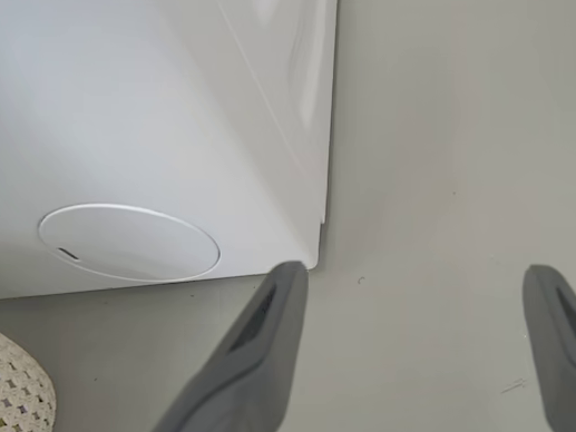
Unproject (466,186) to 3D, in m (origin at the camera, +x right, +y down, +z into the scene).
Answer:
(0.136, -0.023, 0.407)

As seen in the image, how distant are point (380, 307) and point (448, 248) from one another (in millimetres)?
65

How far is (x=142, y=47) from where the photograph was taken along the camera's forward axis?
22.4cm

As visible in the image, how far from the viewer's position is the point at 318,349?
380mm

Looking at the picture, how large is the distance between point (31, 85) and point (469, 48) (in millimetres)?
371

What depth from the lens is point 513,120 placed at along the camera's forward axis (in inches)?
16.73

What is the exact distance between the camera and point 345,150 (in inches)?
18.17

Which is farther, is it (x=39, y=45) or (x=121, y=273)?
(x=121, y=273)

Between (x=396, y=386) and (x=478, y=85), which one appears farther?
(x=478, y=85)

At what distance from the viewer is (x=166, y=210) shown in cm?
33.0

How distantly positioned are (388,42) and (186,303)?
11.73 inches

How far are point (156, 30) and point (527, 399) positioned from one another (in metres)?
0.282

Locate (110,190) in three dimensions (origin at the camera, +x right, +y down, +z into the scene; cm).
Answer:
(-9.3, -1.4, 31.7)

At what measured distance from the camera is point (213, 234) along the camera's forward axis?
1.151ft

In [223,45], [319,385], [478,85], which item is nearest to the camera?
[223,45]

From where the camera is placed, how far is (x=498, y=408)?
1.050 ft

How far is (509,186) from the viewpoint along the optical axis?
39.4cm
